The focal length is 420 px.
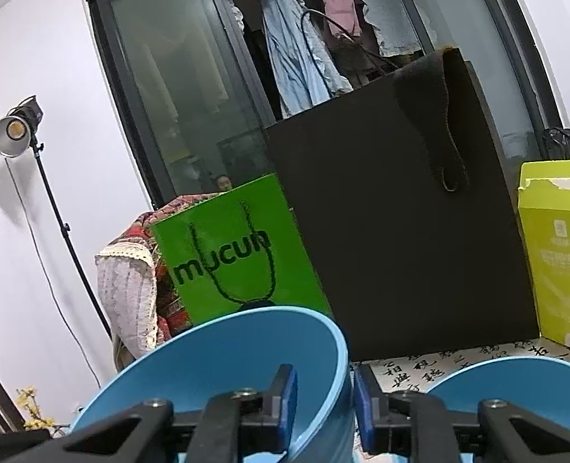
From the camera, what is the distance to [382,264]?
0.490 metres

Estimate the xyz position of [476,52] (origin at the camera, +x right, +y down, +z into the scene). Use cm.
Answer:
(112.1, -112.3, 218.1)

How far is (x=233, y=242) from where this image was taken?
20.87 inches

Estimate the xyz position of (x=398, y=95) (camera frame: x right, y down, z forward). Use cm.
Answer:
(11.8, -14.9, 42.2)

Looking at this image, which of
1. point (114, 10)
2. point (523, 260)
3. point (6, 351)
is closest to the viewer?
point (523, 260)

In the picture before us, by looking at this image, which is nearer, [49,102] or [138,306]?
[138,306]

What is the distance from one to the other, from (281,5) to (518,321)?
267.7 centimetres

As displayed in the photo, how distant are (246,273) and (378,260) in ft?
0.552

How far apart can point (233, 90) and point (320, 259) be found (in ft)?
5.683

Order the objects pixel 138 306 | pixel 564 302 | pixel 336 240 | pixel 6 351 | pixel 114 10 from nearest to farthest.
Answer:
pixel 564 302 < pixel 336 240 < pixel 138 306 < pixel 6 351 < pixel 114 10

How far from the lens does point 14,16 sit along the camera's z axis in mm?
1740

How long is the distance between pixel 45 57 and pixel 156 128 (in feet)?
2.474

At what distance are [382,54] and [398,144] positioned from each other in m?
2.751

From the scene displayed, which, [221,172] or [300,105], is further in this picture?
[300,105]

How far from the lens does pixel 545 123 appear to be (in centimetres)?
224.7

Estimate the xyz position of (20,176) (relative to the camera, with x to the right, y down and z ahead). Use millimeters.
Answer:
(-1243, -286, 1663)

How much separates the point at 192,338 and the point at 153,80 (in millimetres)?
2081

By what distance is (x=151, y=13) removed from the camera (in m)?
1.952

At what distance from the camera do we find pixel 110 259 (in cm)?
115.5

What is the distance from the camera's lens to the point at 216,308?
53.5cm

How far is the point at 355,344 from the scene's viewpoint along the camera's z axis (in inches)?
21.50

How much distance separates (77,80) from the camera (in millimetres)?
1812
